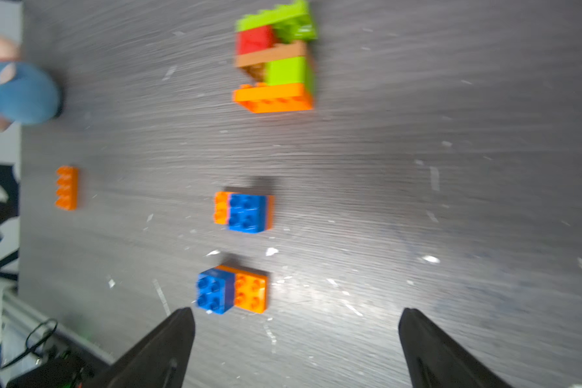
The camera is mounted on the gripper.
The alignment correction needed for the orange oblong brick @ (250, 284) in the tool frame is 2 in left and 3 in down.
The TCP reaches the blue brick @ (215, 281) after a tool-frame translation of 3 in left, 3 in down and 4 in forward.
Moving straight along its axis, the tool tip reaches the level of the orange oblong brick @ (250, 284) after 4 in.
